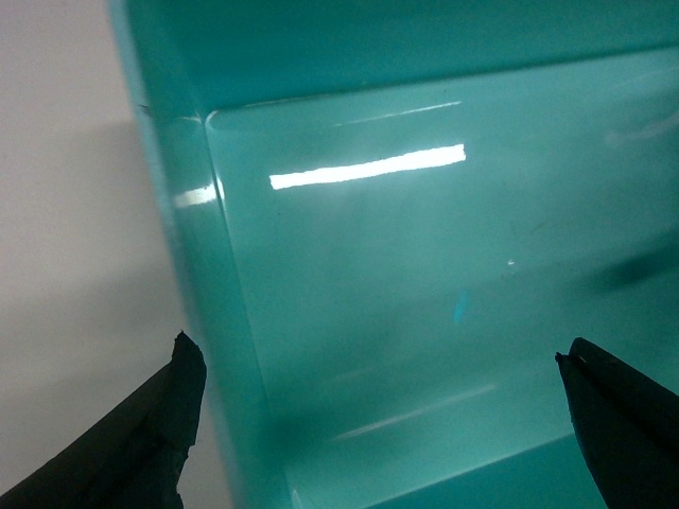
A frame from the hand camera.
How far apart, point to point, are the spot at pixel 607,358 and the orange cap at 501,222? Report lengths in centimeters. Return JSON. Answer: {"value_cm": null}
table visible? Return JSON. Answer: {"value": true}
